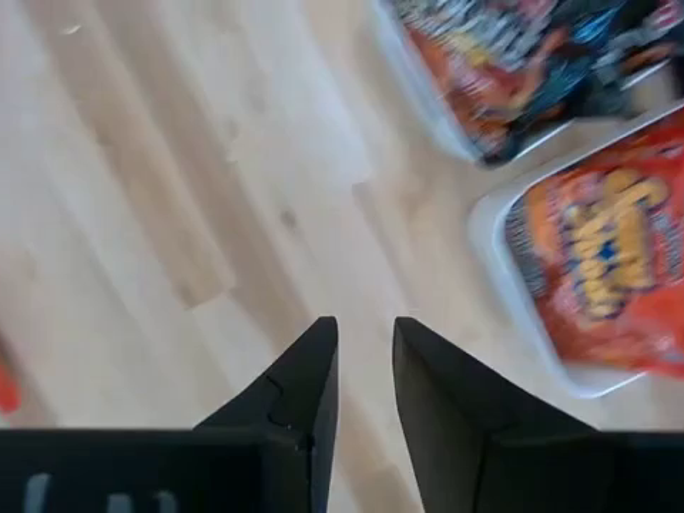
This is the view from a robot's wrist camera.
1. How far is pixel (365, 364) to pixel (371, 121) in centimeters? No need to be exact. Spell it out.
nineteen centimetres
2. I need to know if pixel (365, 364) is closer than 50 centimetres to the camera. (yes/no)
yes
3. Which lies at a shorter distance from the camera: pixel (502, 396) or pixel (664, 334)?
pixel (502, 396)
